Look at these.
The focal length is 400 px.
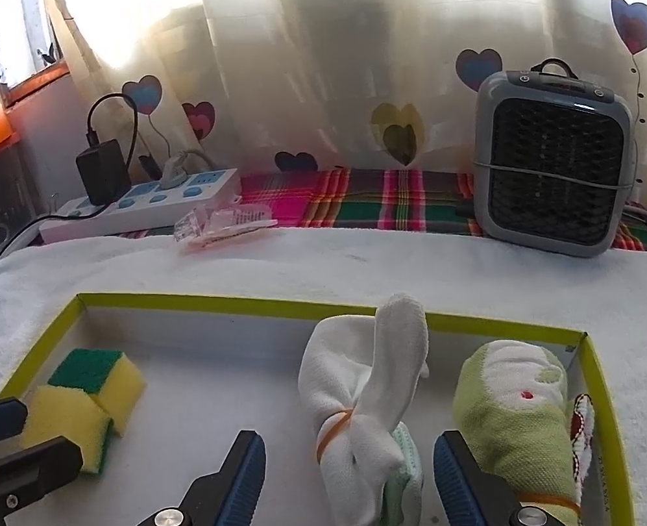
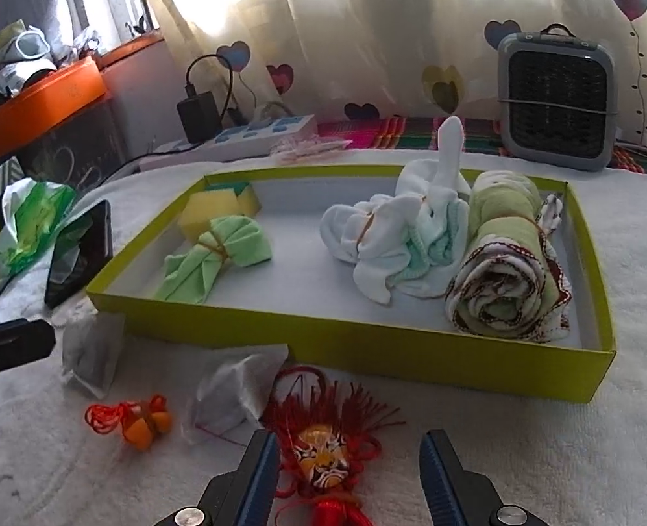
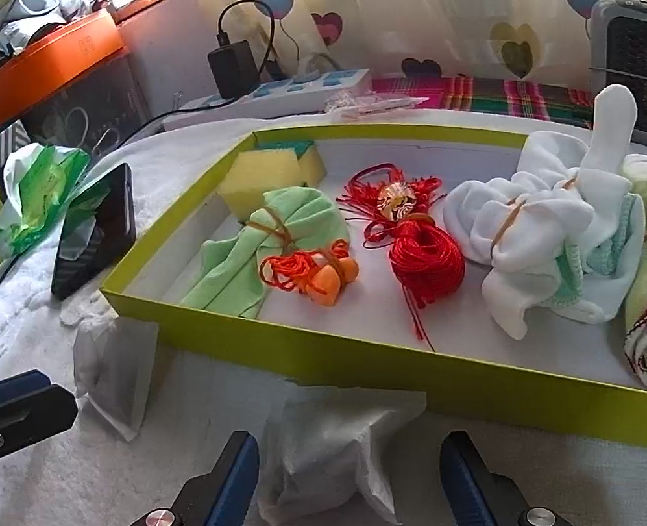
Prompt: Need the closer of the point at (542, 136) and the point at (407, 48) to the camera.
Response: the point at (542, 136)

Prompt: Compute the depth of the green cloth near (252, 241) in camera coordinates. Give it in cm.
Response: about 17.2 cm

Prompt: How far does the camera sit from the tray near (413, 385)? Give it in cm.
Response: about 11.1 cm

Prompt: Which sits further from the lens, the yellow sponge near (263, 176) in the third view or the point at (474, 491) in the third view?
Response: the yellow sponge near (263, 176) in the third view

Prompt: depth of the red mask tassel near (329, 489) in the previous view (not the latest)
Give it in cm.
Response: about 11.9 cm

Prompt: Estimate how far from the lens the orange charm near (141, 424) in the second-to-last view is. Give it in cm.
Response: about 16.0 cm

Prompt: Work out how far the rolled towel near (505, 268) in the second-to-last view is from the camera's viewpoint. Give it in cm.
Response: about 14.3 cm

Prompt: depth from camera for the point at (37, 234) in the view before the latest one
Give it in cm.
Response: about 39.8 cm

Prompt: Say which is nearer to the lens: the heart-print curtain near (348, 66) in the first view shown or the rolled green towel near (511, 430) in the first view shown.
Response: the rolled green towel

